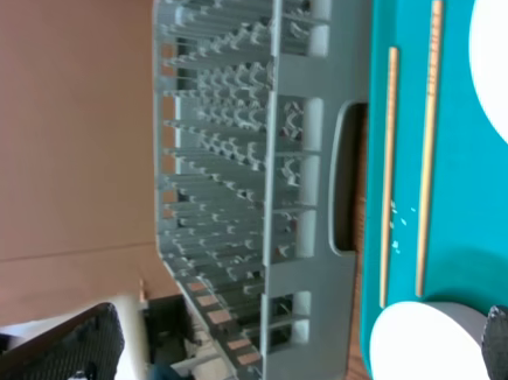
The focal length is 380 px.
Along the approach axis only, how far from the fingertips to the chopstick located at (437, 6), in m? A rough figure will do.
~0.25 metres

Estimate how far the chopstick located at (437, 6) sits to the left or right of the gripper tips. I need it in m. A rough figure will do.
0.10 metres to the right

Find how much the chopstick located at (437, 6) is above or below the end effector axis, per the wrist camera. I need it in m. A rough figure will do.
0.08 metres up

